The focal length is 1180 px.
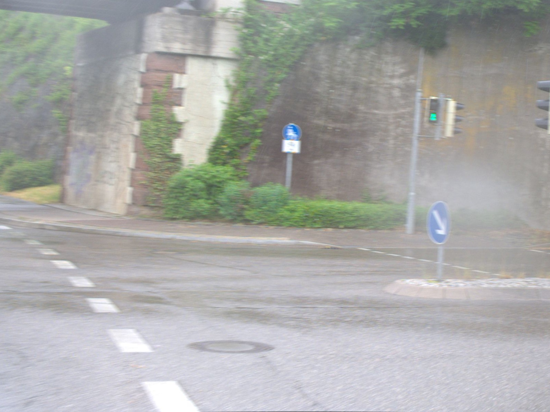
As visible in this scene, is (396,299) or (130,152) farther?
(130,152)

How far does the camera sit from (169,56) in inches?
1226

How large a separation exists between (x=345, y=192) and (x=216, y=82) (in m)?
4.76

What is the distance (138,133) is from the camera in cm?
3240

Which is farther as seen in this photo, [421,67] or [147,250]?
[421,67]

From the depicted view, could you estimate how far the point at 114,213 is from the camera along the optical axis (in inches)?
1305

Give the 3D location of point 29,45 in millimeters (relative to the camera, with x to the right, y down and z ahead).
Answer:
(-11261, -7348, 54252)

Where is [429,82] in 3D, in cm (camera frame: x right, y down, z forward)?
(389, -307, 2953)

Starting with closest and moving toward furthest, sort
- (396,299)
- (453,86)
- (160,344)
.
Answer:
(160,344) < (396,299) < (453,86)

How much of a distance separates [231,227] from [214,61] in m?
5.52

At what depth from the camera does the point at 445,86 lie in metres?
29.4

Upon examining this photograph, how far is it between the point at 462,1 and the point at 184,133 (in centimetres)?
800

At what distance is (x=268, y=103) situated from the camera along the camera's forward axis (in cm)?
3139

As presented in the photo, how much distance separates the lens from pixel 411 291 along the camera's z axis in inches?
629

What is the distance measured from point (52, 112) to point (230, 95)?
1814 cm

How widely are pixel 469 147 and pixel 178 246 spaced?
28.0 feet

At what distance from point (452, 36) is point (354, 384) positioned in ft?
69.9

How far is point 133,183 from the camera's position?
32278 millimetres

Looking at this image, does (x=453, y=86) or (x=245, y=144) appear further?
(x=245, y=144)

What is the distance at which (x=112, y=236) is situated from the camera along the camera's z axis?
27530 millimetres

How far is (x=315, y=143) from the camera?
30577 millimetres

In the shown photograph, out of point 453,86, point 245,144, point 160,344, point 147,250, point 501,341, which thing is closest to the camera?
point 160,344

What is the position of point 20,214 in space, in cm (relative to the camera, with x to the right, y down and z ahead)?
(-726, 24, 3371)
